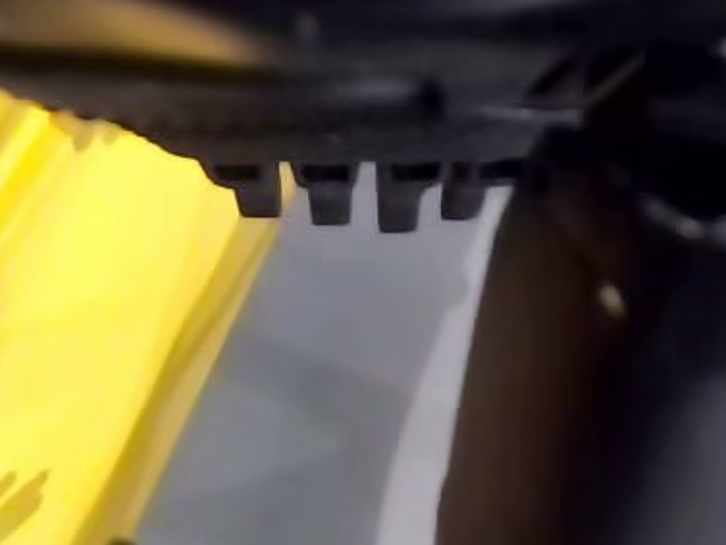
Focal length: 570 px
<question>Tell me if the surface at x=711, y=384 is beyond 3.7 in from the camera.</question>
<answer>nope</answer>
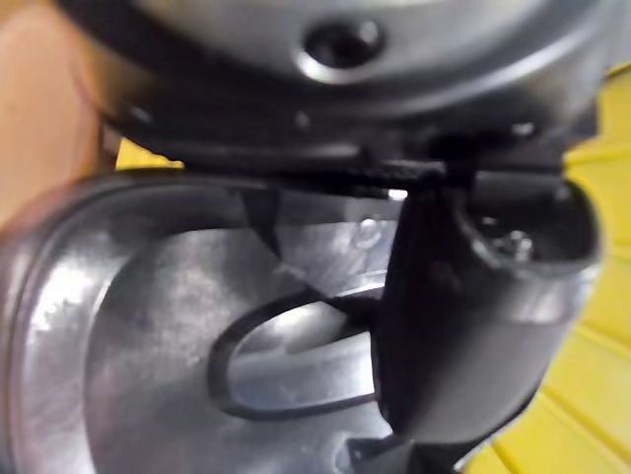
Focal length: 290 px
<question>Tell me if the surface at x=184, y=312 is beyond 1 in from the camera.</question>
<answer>yep</answer>
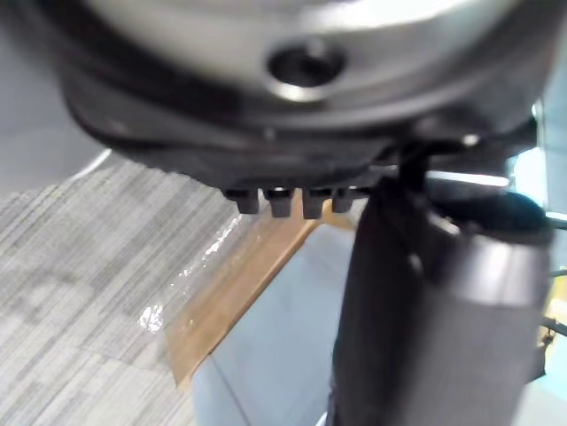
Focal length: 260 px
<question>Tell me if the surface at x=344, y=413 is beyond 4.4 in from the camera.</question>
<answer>nope</answer>
